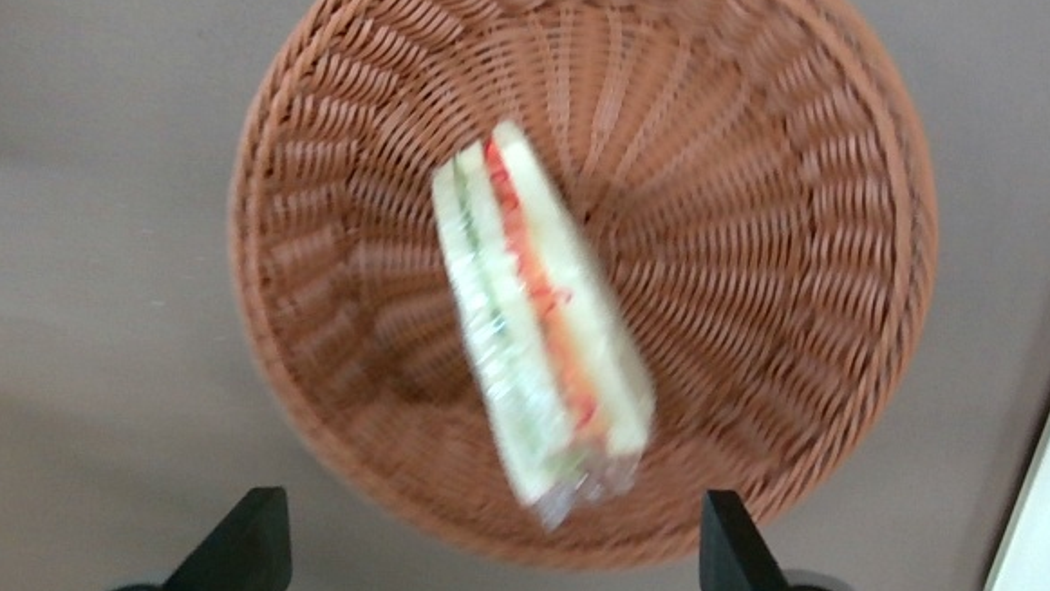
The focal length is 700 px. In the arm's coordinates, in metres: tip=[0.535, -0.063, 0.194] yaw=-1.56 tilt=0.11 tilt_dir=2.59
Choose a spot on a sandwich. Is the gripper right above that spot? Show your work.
Sandwich: at (537, 322)
Spot straight below the gripper: (531, 358)
Gap right in the image ≈ 0.002 m
Gap up in the image ≈ 0.010 m
Image right, in the arm's axes = (cos(yaw), sin(yaw)) = (cos(-1.56), sin(-1.56)) = (0.011, -1.000)
Image up, in the arm's axes = (-sin(yaw), cos(yaw)) = (1.000, 0.011)
Move = gap right × image right + gap up × image up = 0.002 × (0.011, -1.000) + 0.010 × (1.000, 0.011) = (0.010, -0.002) m
Target = tip + move = (0.535, -0.063) + (0.010, -0.002) = (0.545, -0.065) m
Distance to move = √(0.010² + (-0.002)²) = 0.010 m
Lined up (within 0.02 m)? 0.010 < 0.02, so yes
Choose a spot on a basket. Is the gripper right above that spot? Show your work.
Basket: at (767, 194)
Spot straight below the gripper: (531, 358)
Gap right in the image ≈ 0.102 m
Gap up in the image ≈ 0.046 m
Image right, in the arm's axes = (cos(yaw), sin(yaw)) = (cos(-1.56), sin(-1.56)) = (0.011, -1.000)
Image up, in the arm's axes = (-sin(yaw), cos(yaw)) = (1.000, 0.011)
Move = gap right × image right + gap up × image up = 0.102 × (0.011, -1.000) + 0.046 × (1.000, 0.011) = (0.047, -0.101) m
Target = tip + move = (0.535, -0.063) + (0.047, -0.101) = (0.582, -0.164) m
Distance to move = √(0.047² + (-0.101)²) = 0.111 m
Lined up (within 0.02 m)? 0.111 ≥ 0.02, so no
